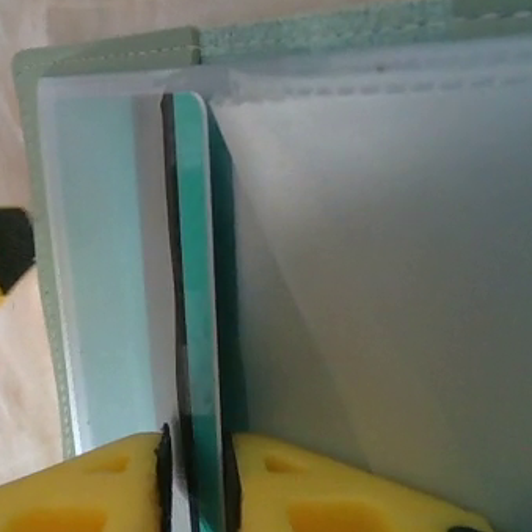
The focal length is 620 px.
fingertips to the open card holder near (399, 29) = 6.7 centimeters
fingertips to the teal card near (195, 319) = 2.2 centimeters
